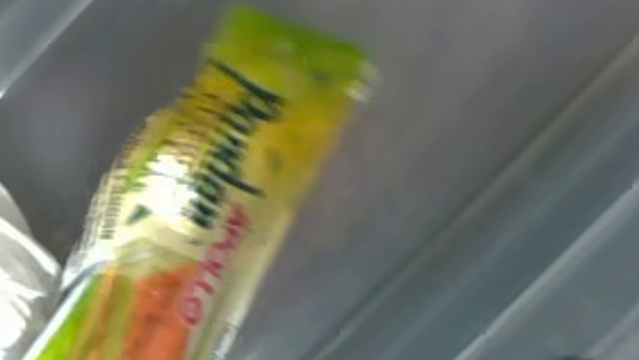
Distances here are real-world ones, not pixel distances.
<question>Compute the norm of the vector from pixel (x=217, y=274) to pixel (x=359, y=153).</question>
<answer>7.4 centimetres</answer>
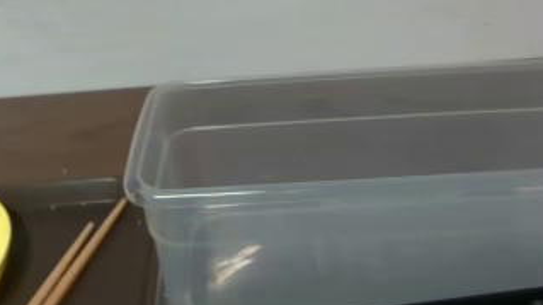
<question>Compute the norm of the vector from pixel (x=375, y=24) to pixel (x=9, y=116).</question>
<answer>39.2 centimetres</answer>
